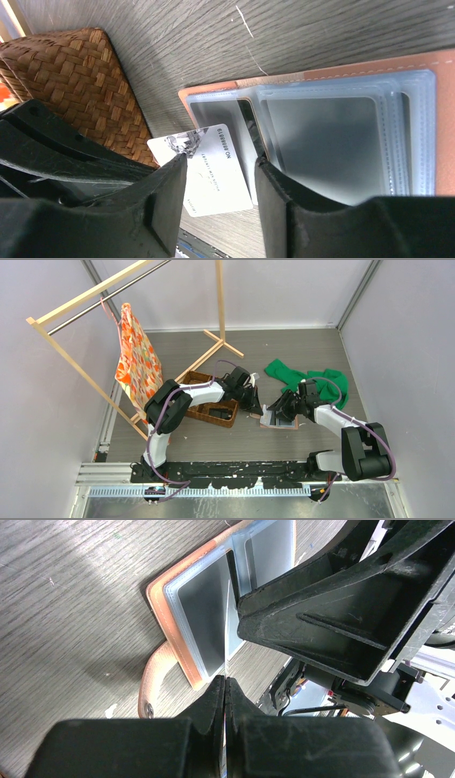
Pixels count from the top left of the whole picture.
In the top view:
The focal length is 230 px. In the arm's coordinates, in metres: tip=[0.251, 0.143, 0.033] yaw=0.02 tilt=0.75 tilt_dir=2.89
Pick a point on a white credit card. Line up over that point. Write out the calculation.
White credit card: at (214, 166)
Spot straight below the gripper: (227, 154)
Gap right in the image ≈ -0.006 m
Gap up in the image ≈ -0.011 m
Image right, in the arm's axes = (cos(yaw), sin(yaw)) = (cos(0.02), sin(0.02)) = (1.000, 0.020)
Image up, in the arm's axes = (-sin(yaw), cos(yaw)) = (-0.020, 1.000)
Move = gap right * image right + gap up * image up = -0.006 * (1.000, 0.020) + (-0.011) * (-0.020, 1.000) = (-0.006, -0.011) m
New position = tip + move = (0.251, 0.143) + (-0.006, -0.011) = (0.245, 0.132) m
Distance to move = sqrt((-0.006)^2 + (-0.011)^2) = 0.013 m
Lined up to begin with (within 0.02 m)? 0.013 < 0.02, so yes
